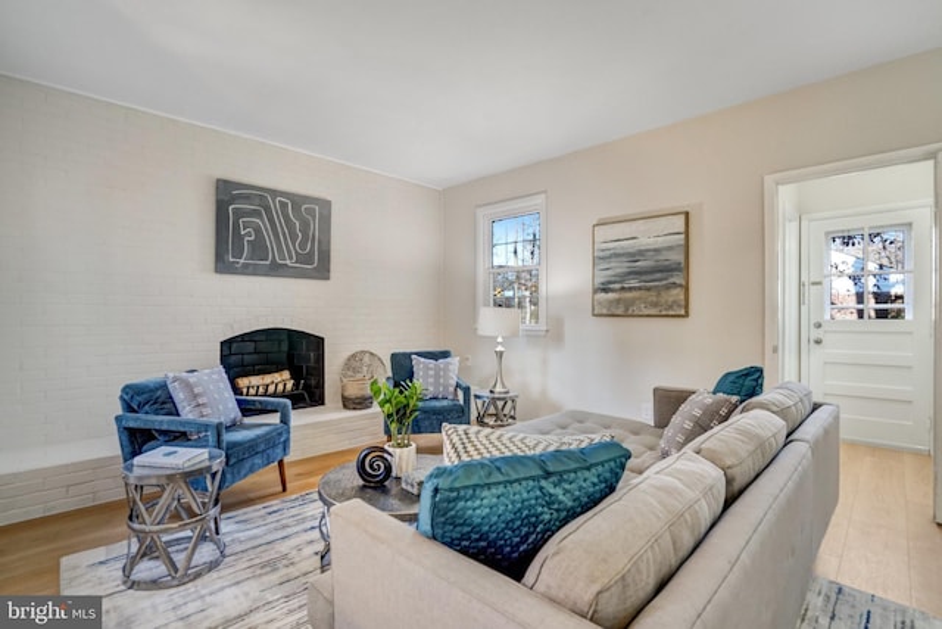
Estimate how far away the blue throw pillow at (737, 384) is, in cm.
223.2
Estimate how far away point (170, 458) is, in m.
2.074
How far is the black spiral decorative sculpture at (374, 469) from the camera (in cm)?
202.0
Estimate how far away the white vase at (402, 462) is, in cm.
210.7
